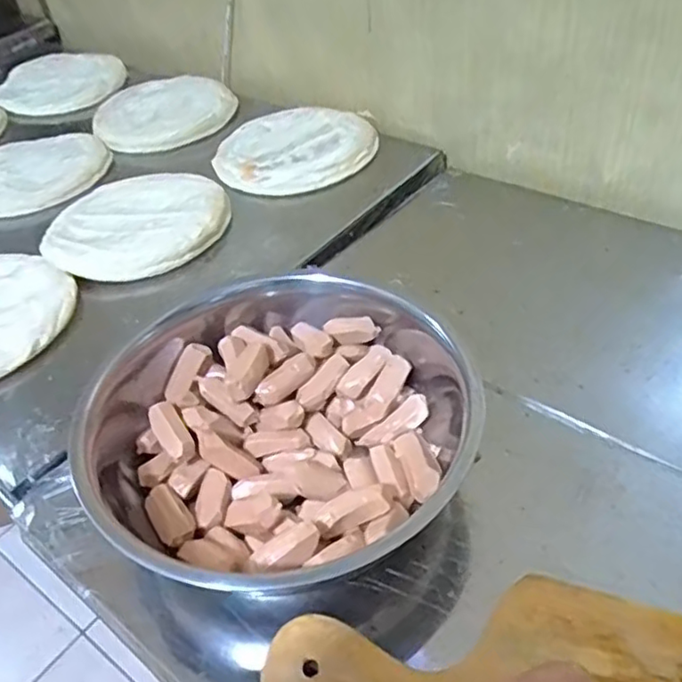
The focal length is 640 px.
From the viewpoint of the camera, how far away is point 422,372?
49.5 centimetres

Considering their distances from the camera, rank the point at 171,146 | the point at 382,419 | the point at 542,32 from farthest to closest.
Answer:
the point at 171,146 → the point at 542,32 → the point at 382,419

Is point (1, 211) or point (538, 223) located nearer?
point (538, 223)

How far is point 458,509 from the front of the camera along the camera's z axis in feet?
1.470

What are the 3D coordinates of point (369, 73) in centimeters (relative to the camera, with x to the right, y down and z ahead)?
(3.7, -34.3, 82.5)

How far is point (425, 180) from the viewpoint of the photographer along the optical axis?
2.470 feet

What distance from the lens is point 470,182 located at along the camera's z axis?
755 millimetres

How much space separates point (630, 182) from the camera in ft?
2.176

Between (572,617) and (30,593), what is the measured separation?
1135mm

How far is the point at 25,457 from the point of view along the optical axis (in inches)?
19.49

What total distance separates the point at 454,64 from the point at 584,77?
0.517ft

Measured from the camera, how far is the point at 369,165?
758 millimetres

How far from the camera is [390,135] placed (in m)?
0.829

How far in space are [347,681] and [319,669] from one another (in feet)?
0.056

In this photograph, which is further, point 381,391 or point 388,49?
point 388,49

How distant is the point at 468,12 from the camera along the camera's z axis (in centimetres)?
69.0

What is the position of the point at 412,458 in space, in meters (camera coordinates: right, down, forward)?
(0.049, 0.081, 0.442)

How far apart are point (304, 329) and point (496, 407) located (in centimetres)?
16.6

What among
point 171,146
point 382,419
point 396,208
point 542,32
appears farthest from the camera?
point 171,146

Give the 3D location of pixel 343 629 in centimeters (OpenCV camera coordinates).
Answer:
(0.1, 16.4, 36.8)

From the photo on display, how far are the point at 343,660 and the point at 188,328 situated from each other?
0.915 feet

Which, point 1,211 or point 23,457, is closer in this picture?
point 23,457

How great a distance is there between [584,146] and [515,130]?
0.265 ft
